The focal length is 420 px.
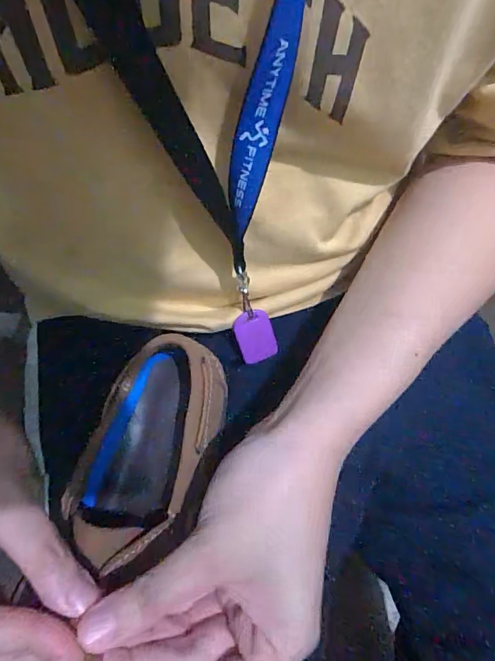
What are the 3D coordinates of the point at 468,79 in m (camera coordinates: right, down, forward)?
(0.114, -0.129, 0.208)

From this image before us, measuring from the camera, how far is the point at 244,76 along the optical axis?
19.0 cm

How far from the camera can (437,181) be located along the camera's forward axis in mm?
273

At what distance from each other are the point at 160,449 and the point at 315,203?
0.653 feet

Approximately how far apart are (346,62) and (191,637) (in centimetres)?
27.6

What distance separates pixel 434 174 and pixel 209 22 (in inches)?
7.04

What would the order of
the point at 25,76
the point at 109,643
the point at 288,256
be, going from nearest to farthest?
the point at 25,76, the point at 109,643, the point at 288,256

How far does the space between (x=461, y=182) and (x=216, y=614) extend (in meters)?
0.29

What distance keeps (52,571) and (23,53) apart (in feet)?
0.71

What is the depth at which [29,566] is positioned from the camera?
0.634 feet

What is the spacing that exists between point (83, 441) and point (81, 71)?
0.659ft

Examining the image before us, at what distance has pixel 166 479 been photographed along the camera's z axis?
29.2 centimetres

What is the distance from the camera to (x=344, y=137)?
219 millimetres

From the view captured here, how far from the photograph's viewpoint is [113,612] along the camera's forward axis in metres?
0.19

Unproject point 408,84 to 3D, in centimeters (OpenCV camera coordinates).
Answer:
(7.3, -11.1, 18.5)

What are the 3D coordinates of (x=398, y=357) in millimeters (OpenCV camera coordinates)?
(85, 15, 234)

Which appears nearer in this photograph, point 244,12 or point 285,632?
point 244,12

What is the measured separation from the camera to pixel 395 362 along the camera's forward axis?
233 mm

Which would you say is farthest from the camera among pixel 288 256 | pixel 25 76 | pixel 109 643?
pixel 288 256

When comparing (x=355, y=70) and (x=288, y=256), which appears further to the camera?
(x=288, y=256)

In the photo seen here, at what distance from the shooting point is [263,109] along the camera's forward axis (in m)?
0.18

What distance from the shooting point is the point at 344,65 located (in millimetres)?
177

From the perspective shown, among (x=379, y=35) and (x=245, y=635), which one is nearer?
(x=379, y=35)
